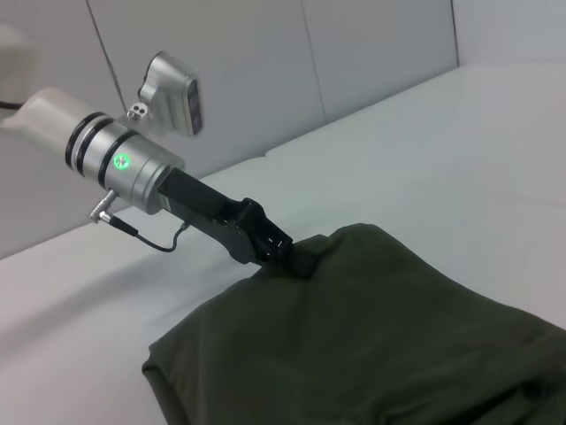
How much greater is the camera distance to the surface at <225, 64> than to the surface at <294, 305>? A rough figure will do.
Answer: 51 cm
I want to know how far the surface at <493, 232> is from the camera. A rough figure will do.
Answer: 51 cm
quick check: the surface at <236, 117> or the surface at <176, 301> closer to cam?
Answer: the surface at <176, 301>
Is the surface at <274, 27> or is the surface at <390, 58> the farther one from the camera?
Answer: the surface at <390, 58>
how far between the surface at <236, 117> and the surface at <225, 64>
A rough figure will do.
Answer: 10 cm
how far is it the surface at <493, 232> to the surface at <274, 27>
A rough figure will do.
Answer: 65 cm
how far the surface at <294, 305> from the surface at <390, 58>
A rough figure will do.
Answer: 84 cm
